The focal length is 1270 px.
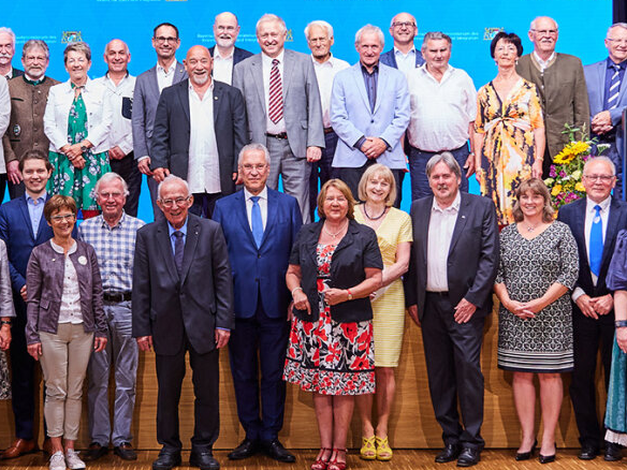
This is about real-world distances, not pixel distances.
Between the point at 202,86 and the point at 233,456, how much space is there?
185 cm

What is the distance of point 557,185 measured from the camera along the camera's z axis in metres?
6.62

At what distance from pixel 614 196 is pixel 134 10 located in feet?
12.2

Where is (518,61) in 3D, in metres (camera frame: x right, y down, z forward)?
(1.11, -0.95, 7.08)

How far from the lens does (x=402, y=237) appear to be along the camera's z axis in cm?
559

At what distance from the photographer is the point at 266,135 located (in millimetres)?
6575

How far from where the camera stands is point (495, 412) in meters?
6.17

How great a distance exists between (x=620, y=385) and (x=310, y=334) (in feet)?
4.49

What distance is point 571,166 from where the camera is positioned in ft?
21.8

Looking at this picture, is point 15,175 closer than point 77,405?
No

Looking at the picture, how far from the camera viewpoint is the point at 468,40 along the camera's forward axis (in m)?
8.87

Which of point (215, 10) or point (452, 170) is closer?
point (452, 170)

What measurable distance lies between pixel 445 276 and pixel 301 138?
1.26 meters

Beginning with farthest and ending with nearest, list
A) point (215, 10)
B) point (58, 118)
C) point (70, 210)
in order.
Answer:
point (215, 10) → point (58, 118) → point (70, 210)

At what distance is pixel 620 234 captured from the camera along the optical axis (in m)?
5.65

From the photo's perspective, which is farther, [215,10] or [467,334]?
[215,10]

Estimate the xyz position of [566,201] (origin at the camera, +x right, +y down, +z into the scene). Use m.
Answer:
(1.27, -0.17, 6.57)

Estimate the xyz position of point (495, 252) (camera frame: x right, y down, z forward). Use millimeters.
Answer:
(787, 75, 5673)

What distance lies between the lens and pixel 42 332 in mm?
5433

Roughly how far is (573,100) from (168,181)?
2.56 meters

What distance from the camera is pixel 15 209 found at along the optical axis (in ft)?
18.6

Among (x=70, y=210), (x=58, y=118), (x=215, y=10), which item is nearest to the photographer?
(x=70, y=210)

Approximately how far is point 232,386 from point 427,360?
0.92 metres
